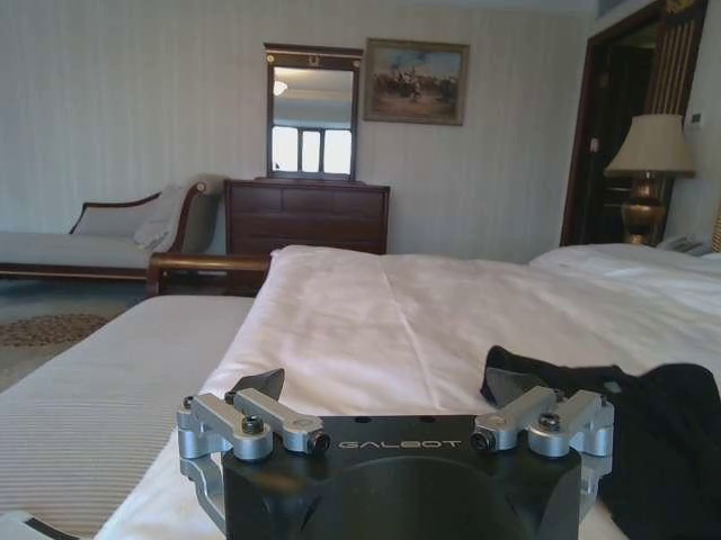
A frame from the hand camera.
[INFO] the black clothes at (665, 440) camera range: 15.8 inches
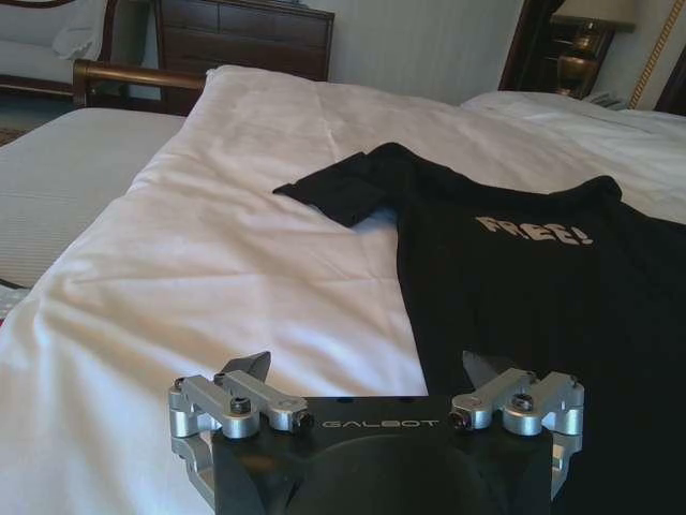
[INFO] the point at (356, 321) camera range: 14.0 inches
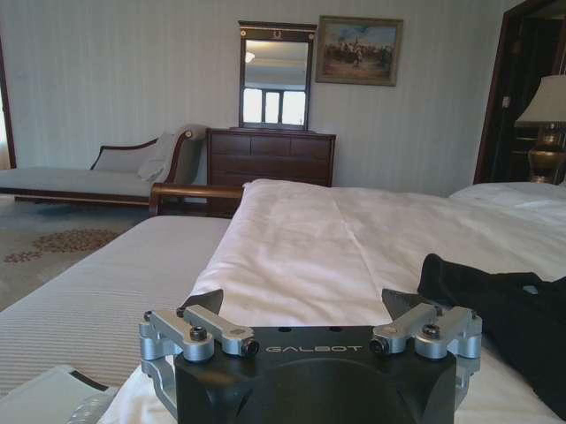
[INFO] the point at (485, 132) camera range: 135.5 inches
